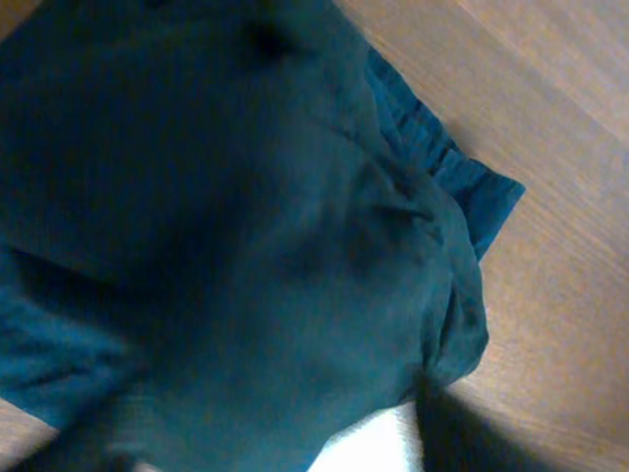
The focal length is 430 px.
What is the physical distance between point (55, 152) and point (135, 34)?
0.07 meters

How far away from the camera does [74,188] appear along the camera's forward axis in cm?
18.4

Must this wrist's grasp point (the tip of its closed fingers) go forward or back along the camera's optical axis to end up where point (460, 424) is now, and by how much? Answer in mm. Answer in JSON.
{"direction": "back", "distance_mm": 26}

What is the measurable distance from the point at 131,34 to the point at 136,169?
0.224 feet

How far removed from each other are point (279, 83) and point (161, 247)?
0.328 feet

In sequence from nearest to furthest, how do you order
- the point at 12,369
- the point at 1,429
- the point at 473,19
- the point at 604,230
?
the point at 12,369 → the point at 1,429 → the point at 473,19 → the point at 604,230

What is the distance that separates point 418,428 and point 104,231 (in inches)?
6.36

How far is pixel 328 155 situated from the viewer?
223 millimetres

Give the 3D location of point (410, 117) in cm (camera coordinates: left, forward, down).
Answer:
(-6.1, 27.6, -7.6)

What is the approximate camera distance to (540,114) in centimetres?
33.8

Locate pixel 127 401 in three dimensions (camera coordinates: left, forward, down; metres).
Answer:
(0.035, 0.077, 0.031)

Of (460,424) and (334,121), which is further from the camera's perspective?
(334,121)

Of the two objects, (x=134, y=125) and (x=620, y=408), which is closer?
(x=134, y=125)

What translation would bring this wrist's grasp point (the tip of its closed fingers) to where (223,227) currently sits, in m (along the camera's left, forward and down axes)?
(0.035, 0.105, -0.038)

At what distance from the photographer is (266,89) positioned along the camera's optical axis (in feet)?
0.69

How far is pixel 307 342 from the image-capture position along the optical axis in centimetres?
21.4

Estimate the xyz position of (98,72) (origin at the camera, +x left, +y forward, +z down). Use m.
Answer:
(0.101, 0.192, -0.077)

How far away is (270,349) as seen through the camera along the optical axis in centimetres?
20.7

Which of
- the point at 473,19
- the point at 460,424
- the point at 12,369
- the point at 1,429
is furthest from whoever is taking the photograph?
the point at 473,19

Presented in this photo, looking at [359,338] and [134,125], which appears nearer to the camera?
[134,125]

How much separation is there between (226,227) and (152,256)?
37mm

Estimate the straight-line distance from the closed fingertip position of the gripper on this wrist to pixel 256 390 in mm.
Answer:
121

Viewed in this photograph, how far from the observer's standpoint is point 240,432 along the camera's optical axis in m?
0.21

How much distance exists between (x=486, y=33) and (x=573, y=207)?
0.16 metres

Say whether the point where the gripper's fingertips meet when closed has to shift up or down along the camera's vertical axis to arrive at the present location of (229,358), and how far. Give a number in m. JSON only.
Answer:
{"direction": "down", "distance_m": 0.024}

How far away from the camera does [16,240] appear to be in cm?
17.6

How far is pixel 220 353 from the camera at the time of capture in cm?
19.7
